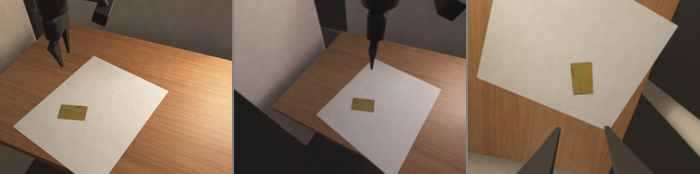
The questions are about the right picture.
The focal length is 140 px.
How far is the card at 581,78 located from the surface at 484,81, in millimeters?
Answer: 254 millimeters
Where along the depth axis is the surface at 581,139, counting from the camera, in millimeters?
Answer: 441 millimeters
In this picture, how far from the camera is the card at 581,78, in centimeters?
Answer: 36.9 centimeters
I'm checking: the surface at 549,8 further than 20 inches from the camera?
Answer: nope
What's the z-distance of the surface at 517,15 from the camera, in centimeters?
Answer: 31.8 centimeters
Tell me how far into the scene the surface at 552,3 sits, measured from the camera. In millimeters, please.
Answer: 309 millimeters
